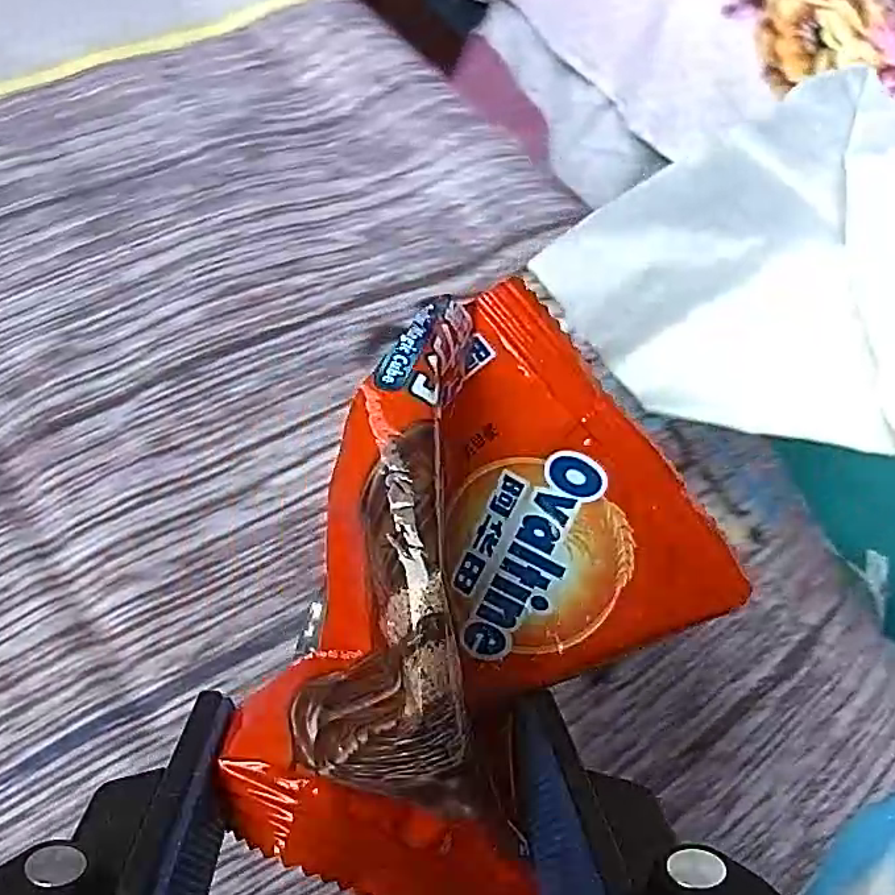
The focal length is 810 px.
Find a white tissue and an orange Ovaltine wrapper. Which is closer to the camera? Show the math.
White tissue: at (798, 280), depth ≈ 13.9 cm
Orange Ovaltine wrapper: at (512, 535), depth ≈ 10.7 cm
Compare the depths: 10.7 < 13.9
Answer: orange Ovaltine wrapper
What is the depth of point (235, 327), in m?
0.224
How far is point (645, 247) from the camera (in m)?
0.144
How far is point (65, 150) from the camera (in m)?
0.251
